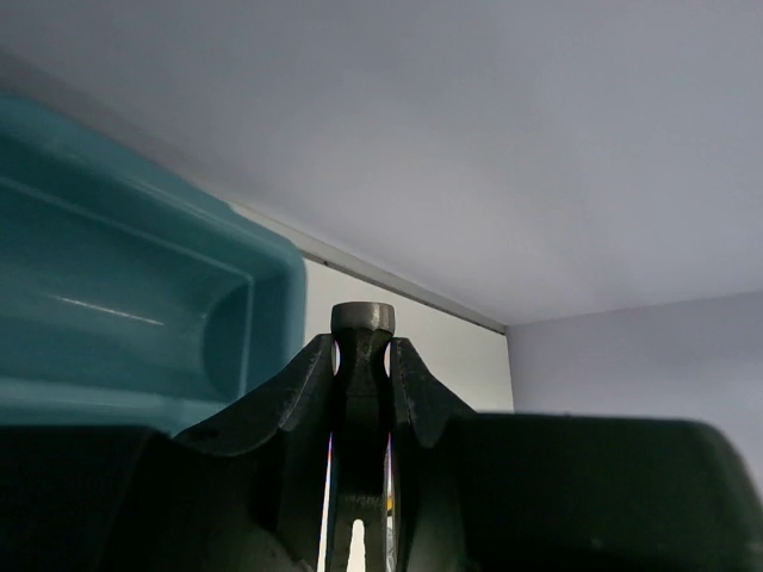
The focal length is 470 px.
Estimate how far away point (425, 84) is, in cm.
30.4
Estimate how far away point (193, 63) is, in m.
0.281
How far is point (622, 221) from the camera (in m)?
0.526
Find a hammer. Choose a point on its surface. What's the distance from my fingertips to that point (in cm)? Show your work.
Where the fingertips would meet: at (359, 346), depth ≈ 14.9 cm
Hammer: at (363, 319), depth ≈ 13.5 cm
Forward = object depth - fingertip depth = 13.5 - 14.9 = -1.4 cm
Right of the fingertips ≈ 0.2 cm
Down from the fingertips ≈ -0.9 cm
Straight-line distance = sqrt(forward^2 + right^2 + down^2) = sqrt((-1.4)^2 + 0.2^2 + (-0.9)^2) = 1.7 cm
